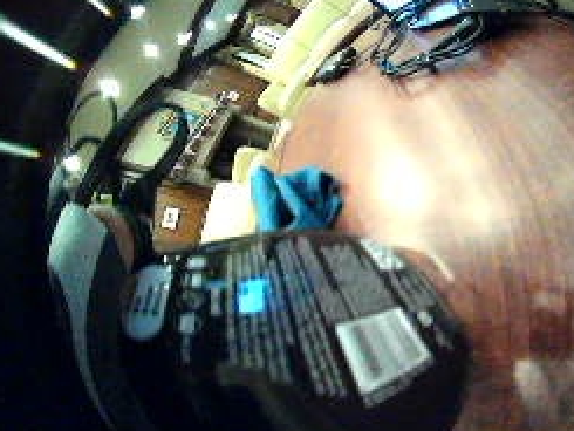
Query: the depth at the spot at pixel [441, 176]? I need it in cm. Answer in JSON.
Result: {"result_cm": 8.3}
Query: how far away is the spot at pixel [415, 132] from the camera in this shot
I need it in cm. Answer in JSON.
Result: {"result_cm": 10.8}
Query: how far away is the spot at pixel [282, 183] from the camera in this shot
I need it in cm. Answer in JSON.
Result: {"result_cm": 21.4}
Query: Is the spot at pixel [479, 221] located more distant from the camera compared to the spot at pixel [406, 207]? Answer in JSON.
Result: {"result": false}
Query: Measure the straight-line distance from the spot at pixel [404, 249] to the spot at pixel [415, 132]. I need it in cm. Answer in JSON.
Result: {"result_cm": 9.5}
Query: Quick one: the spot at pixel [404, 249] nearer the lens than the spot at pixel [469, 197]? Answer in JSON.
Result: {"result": false}
